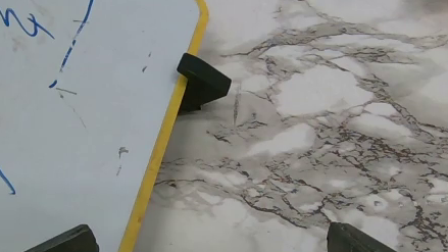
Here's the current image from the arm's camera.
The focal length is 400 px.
How far should you strafe to line up with the whiteboard @ (x=2, y=137)? Report lengths in millimeters. Leave out the unit. Use signs: + is right. -> -92
tcp to the whiteboard @ (x=2, y=137) along the approach axis, how far
Report lengths in millimeters. Leave out the unit. -> 45
